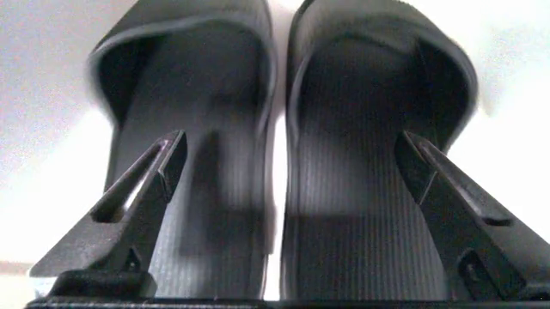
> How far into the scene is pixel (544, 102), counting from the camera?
I'd estimate 18.6 cm.
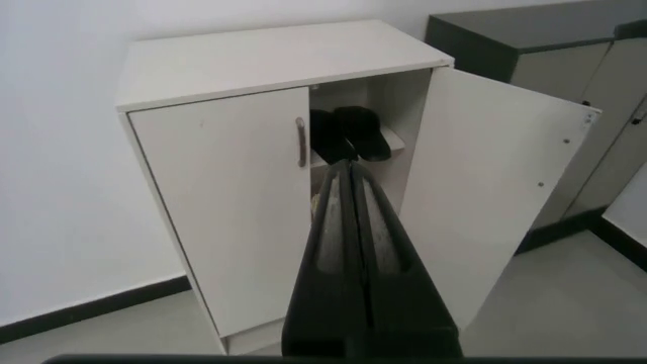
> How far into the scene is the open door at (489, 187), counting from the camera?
I'd estimate 59.4 cm.
